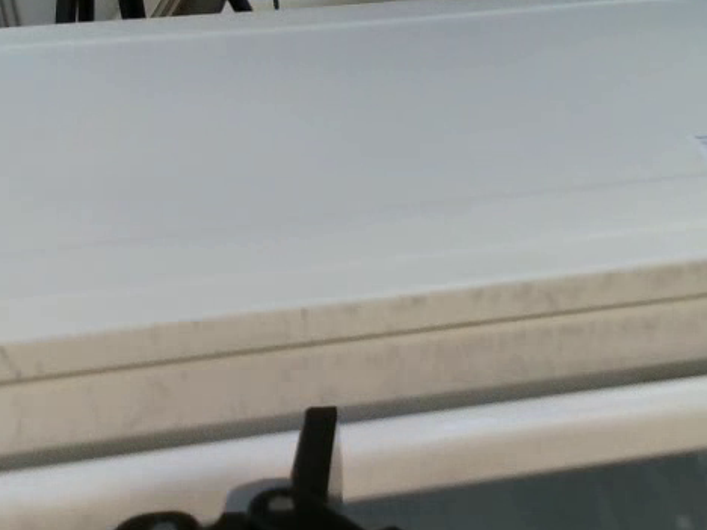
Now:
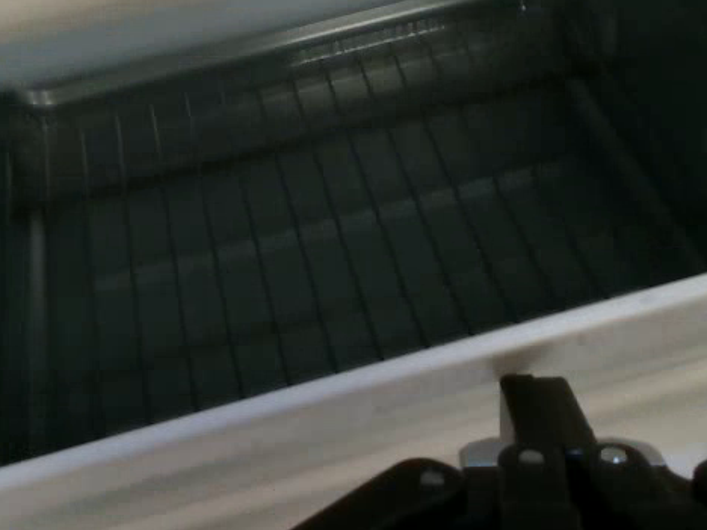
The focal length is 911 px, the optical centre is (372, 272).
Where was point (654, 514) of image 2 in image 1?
on the gripper
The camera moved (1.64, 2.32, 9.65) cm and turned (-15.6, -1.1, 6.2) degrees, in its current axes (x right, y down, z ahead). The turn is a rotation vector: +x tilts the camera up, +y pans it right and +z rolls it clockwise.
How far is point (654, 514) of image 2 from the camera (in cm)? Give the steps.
In image 1: it moves with the camera, so can't triangulate
Estimated depth ≈ 11.6 cm
